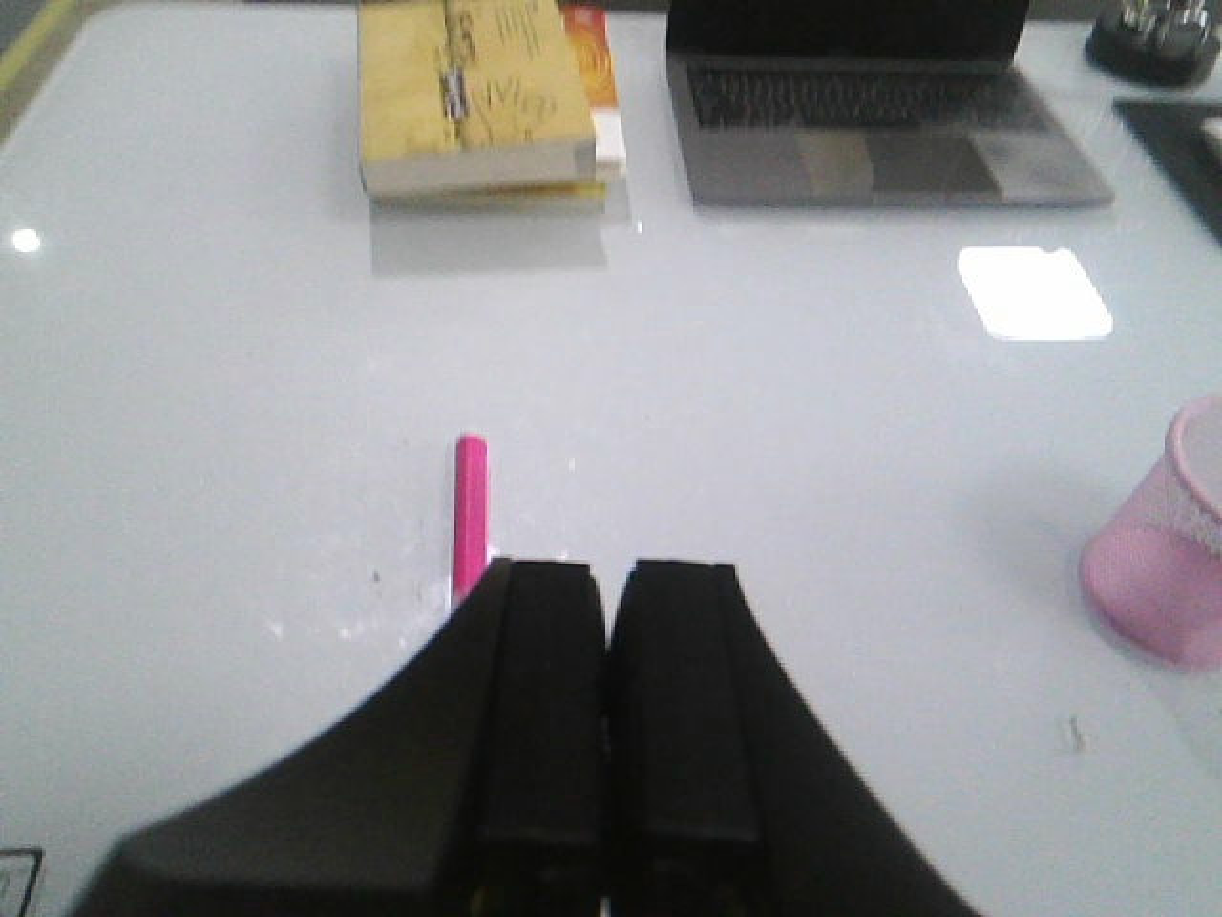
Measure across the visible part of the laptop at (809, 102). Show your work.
Real size ≈ 28.9 cm
Edge pixels: (673, 102), (1041, 102)
Size in pixels = 1041 - 673 = 368 px
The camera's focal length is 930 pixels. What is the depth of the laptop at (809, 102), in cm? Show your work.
Distance from the camera = focal length × real size / size in pixels = 930 × 28.9 / 368 = 73.0 cm
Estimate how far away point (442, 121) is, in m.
0.587
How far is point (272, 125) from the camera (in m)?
0.686
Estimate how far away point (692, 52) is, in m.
0.766
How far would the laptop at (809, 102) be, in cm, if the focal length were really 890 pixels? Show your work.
Distance from the camera = focal length × real size / size in pixels = 890 × 28.9 / 368 = 69.9 cm
